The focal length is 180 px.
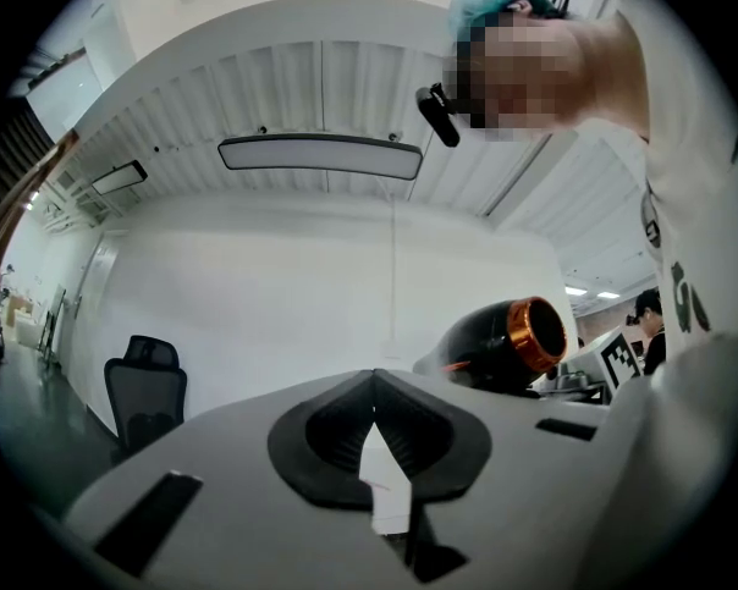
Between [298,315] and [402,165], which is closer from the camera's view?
[402,165]

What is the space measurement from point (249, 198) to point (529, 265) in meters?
2.69

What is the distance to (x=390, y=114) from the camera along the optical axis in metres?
0.81

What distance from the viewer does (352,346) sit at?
1067 millimetres

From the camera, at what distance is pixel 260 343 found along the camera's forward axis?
1.01 meters

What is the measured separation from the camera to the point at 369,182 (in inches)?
52.28

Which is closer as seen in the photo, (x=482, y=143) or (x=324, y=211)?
(x=482, y=143)

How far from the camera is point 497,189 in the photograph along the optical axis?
3.996 feet

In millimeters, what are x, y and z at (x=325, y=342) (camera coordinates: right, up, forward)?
(-255, -282, 1059)

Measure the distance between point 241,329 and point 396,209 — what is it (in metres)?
1.45

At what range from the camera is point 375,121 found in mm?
863

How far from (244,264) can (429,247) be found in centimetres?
137.1

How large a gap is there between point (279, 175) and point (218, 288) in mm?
1007

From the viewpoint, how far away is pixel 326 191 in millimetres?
1427

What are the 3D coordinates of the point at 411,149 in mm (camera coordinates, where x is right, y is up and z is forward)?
(207, 721, 748)

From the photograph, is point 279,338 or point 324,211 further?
point 324,211

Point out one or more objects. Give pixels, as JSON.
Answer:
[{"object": "hair dryer", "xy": [502, 343]}]

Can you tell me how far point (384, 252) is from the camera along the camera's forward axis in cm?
129.0
